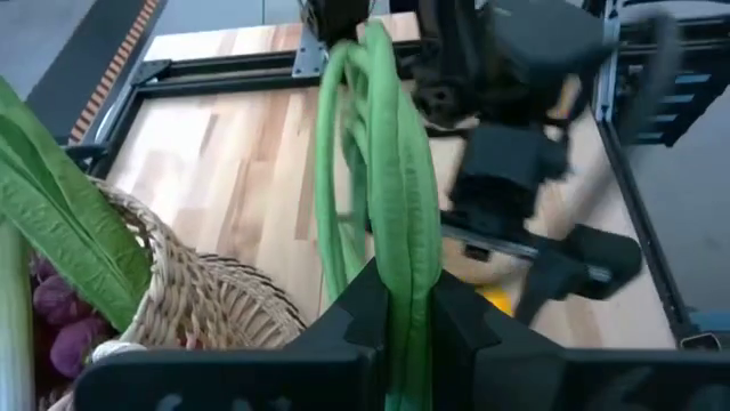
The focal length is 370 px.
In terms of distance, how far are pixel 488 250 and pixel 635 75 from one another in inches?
20.61

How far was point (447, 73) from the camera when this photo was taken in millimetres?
297

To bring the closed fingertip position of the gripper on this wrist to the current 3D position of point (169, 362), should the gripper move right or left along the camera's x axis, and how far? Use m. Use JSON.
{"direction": "left", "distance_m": 0.029}

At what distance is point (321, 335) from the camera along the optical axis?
0.203ft

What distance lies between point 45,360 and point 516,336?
1.501 ft

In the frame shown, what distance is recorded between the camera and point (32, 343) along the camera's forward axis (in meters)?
0.34

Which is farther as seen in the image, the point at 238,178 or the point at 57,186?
the point at 238,178

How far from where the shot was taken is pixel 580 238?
23.3 centimetres

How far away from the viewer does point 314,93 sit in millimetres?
634

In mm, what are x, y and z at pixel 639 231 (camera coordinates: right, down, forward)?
(318, 25, 429)

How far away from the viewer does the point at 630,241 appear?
230mm

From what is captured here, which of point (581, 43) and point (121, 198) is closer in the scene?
point (581, 43)

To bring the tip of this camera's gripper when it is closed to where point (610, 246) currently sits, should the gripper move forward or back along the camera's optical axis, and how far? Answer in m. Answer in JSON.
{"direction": "forward", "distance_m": 0.118}

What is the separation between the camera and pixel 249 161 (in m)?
0.57

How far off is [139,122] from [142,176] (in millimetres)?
134

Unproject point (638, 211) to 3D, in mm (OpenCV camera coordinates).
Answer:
(327, 2, 443)

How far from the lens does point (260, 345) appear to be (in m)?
0.41

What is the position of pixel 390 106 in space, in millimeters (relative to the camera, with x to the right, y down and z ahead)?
(5, -25, 90)

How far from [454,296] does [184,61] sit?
0.79m

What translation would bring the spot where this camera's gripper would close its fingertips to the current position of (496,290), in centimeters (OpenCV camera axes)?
(12.8, 6.8, 28.7)

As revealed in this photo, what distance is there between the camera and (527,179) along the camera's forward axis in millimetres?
214

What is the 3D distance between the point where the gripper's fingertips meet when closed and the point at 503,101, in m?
0.18

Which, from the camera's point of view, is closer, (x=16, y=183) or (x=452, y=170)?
(x=16, y=183)

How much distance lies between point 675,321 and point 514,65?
0.34 m

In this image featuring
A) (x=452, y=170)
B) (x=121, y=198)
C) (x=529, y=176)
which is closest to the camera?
(x=529, y=176)

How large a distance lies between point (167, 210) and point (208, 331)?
1.008ft

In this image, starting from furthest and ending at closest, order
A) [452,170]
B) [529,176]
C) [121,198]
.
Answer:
[452,170]
[121,198]
[529,176]
